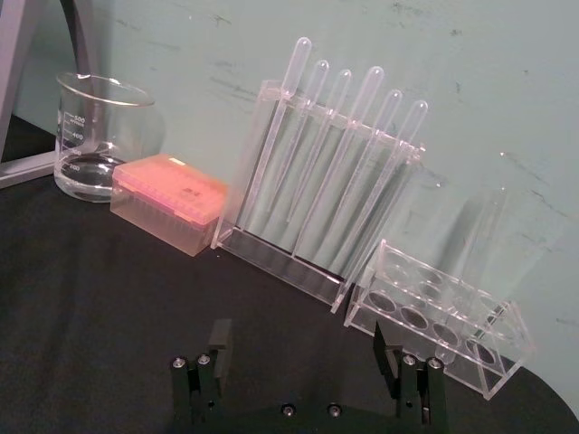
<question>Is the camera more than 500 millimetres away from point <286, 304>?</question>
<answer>No</answer>
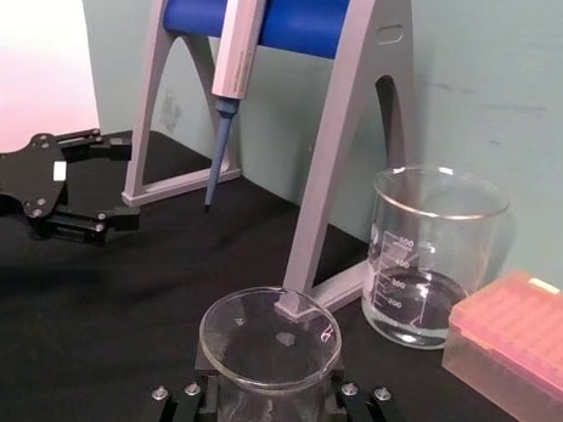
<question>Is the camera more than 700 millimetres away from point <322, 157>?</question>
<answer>No</answer>
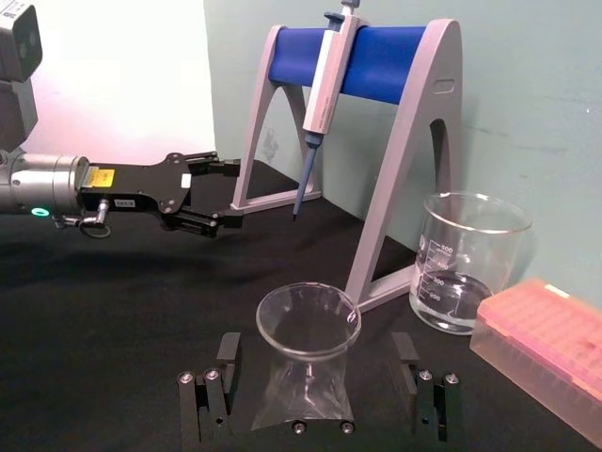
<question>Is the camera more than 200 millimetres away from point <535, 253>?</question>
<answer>Yes</answer>
